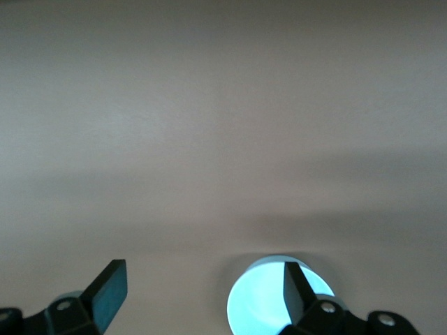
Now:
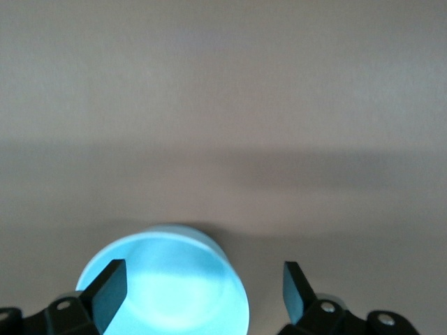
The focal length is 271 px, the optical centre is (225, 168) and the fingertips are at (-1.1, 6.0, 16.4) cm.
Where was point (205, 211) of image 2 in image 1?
[300, 243]
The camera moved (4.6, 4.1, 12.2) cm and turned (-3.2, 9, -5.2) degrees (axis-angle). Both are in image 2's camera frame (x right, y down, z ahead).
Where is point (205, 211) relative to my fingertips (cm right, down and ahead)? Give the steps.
In image 1: (300, 243)
Lens distortion: small
Without the rotation = (300, 243) rotated by (3.2, -9, 5.2) degrees = (249, 229)
Parallax in x = 249 - 205 = 44 px
Pixels from centre = 249 - 225 = 24 px
Depth = (focal length * move right - pixels from centre * move ahead) / parallax = (271 * 4.6 - 24 * 12.2) / 44 = (1246.6 - 292.8) / 44 = 953.8 / 44 = 21.7 cm
Right of the camera = (x - centre x) * depth / focal length = (205 - 225) * 21.7 / 271 = -1.6 cm
Down from the camera = (y - centre y) * depth / focal length = (211 - 168) * 21.7 / 271 = 3.4 cm
From the fingertips = (right, down, depth) - fingertips = (-1.6, 3.4, 21.7) - (-1.1, 6.0, 16.4) = (-0.5, -2.6, 5.3) cm
Would the fingertips close on that exact spot? no
